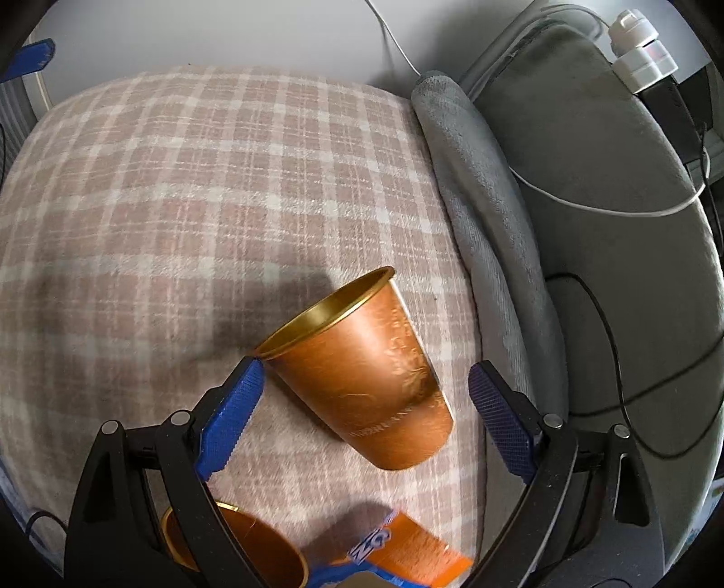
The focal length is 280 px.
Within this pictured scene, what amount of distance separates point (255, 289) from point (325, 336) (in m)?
0.078

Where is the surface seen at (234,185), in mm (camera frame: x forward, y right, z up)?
(156, -82, 64)

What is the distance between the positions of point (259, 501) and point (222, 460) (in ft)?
0.272

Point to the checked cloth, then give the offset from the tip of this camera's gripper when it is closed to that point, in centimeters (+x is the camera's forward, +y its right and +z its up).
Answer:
[181,181], offset (1.2, -11.8, 10.3)

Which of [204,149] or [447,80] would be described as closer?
[204,149]

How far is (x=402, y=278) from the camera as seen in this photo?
184 mm

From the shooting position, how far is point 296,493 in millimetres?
123

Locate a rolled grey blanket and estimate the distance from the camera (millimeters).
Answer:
[479, 217], 199 millimeters

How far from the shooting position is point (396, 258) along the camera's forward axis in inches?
7.33

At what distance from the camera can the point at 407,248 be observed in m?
0.192

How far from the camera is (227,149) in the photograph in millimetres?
160

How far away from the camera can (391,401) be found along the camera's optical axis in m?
0.096

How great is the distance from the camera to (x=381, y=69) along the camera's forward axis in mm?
266

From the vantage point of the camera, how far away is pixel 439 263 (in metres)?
0.199

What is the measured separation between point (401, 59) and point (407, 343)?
329mm

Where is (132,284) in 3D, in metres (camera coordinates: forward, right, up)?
(0.116, -0.129, 0.001)

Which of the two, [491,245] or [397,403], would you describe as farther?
[491,245]

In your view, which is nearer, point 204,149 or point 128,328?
point 128,328

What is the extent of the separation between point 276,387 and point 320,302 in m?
0.052

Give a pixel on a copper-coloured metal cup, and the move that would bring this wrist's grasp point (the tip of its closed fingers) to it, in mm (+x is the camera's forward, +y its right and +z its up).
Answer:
(367, 370), offset (-37, 0, 8)
